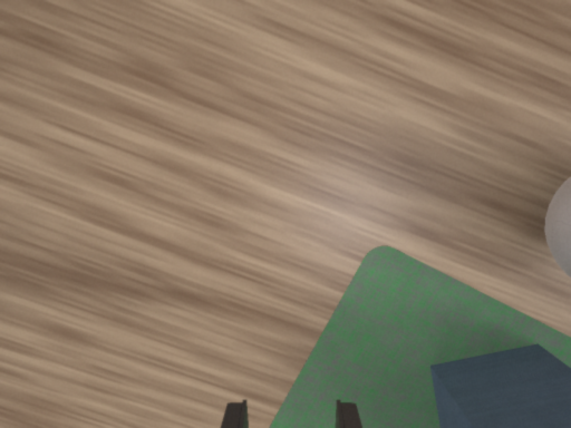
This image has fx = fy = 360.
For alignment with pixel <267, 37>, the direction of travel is left.
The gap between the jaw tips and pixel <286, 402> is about 2.1 inches.
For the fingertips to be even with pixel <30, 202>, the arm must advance 2.1 inches.
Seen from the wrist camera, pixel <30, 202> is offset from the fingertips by 4.4 inches left.
